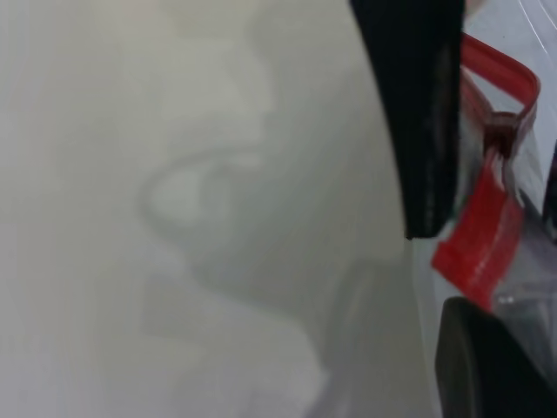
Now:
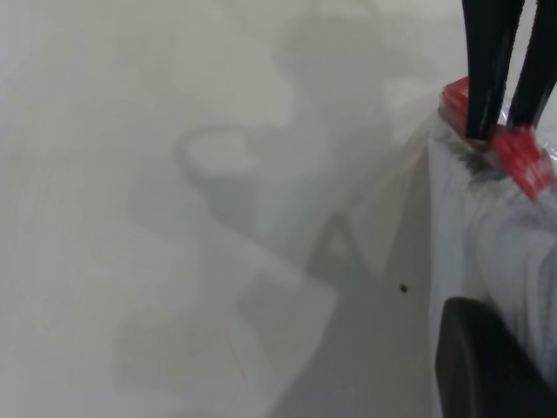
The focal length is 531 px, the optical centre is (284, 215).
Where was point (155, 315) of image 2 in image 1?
[153, 335]
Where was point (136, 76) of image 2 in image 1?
[72, 76]
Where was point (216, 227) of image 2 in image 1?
[195, 223]
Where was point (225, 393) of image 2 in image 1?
[243, 398]
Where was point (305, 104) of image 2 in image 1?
[259, 55]
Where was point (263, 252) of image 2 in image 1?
[250, 236]
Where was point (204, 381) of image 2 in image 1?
[218, 392]
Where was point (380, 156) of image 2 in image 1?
[354, 92]
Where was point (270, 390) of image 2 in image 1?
[288, 384]
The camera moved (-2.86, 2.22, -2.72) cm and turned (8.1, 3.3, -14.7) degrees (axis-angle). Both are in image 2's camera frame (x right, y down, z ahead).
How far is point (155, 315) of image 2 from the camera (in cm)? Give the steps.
Same point in image 1: (153, 335)
Lens distortion: small
With the camera's turn undone = (153, 335) rotated by (-8.1, -3.3, 14.7) degrees = (77, 375)
Disparity in x = 77 − 155 = -78 px
Pixels from centre = 77 − 284 = -207 px
Depth = (focal length × move right − pixels from centre × move ahead) / disparity = (531 × (-2.86) − (-207) × (-2.72)) / (-78) = (-1518.66 − 563.04) / (-78) = -2081.7 / (-78) = 26.7 cm
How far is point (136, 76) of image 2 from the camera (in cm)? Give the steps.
Same point in image 1: (72, 76)
Lens distortion: small
With the camera's turn undone = (72, 76) rotated by (-8.1, -3.3, 14.7) degrees = (77, 99)
Disparity in x = 77 − 136 = -59 px
Pixels from centre = 77 − 284 = -207 px
Depth = (focal length × move right − pixels from centre × move ahead) / disparity = (531 × (-2.86) − (-207) × (-2.72)) / (-59) = (-1518.66 − 563.04) / (-59) = -2081.7 / (-59) = 35.3 cm
